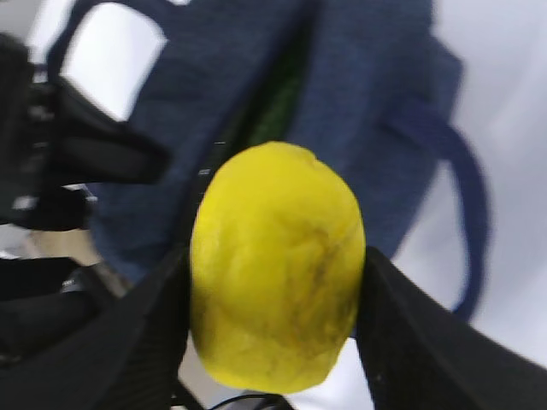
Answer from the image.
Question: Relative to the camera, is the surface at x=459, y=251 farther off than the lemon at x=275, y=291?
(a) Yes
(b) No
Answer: a

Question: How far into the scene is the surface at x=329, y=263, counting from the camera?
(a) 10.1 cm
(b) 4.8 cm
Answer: a

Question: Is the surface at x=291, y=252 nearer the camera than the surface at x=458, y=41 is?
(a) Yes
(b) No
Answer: a

